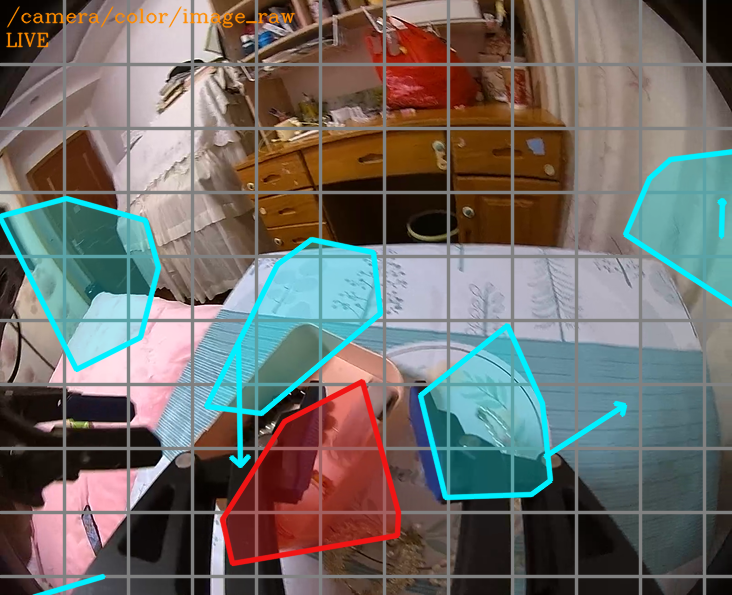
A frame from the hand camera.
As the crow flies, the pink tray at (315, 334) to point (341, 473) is 0.13 m.
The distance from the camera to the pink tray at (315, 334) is 0.26 m.
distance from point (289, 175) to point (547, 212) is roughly 0.89 m
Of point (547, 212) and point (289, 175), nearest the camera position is point (547, 212).
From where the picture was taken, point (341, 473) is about 0.20 m away.
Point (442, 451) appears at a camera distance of 0.08 m.
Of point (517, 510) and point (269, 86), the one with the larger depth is point (269, 86).
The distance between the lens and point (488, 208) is 0.77 m.
